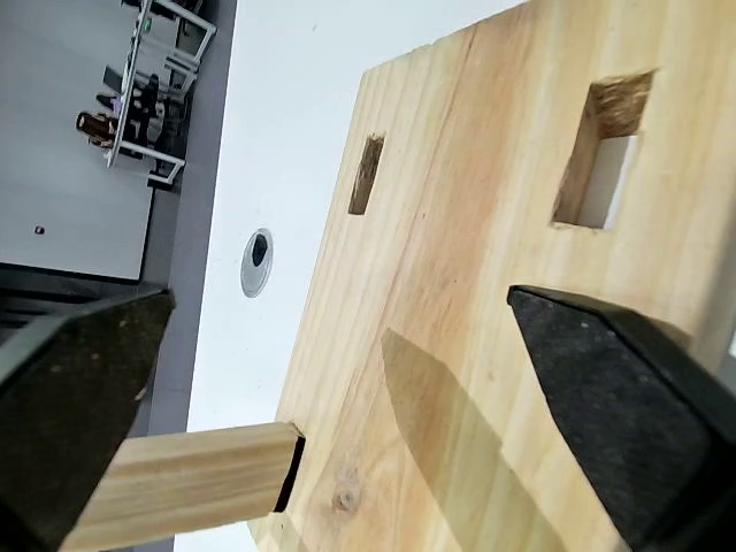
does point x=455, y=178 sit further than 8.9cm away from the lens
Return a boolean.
True
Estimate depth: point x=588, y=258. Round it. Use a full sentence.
The camera is separated from point x=588, y=258 by 8cm.
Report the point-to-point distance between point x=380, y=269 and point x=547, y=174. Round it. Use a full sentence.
Taking depth into account, point x=380, y=269 and point x=547, y=174 are 7cm apart.
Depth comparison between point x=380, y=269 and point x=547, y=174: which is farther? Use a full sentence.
Comparing point x=547, y=174 and point x=380, y=269, the more distant object is point x=380, y=269.
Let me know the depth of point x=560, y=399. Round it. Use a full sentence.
Looking through the camera, point x=560, y=399 is about 7cm away.
